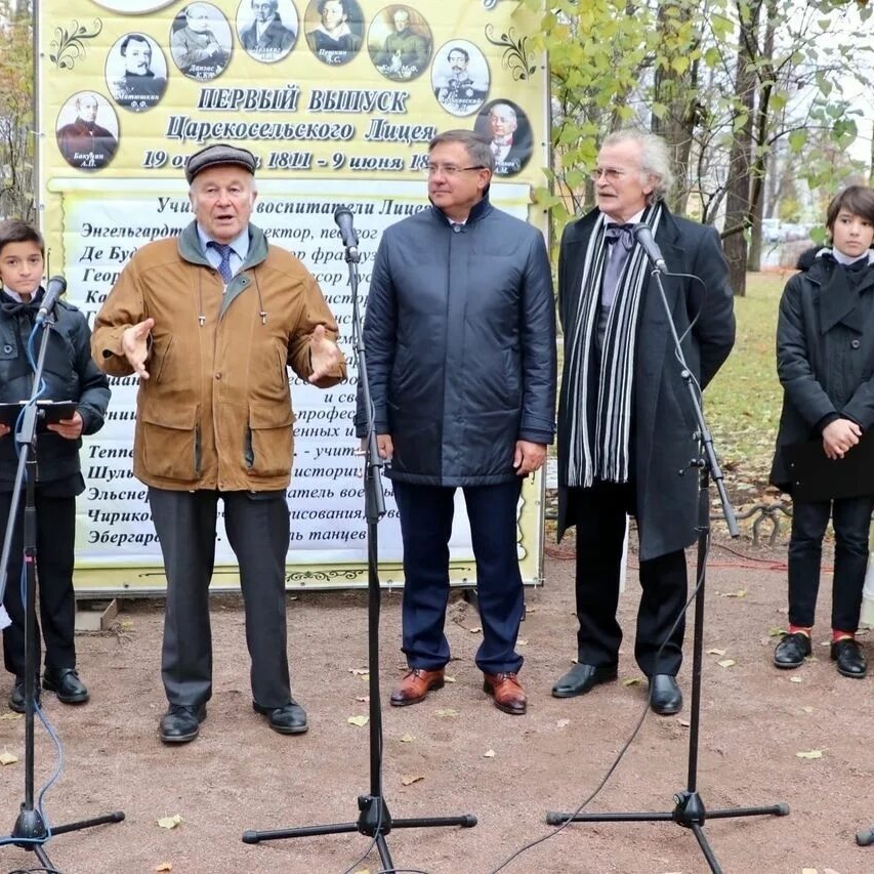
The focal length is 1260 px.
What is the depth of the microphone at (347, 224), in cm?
351.0
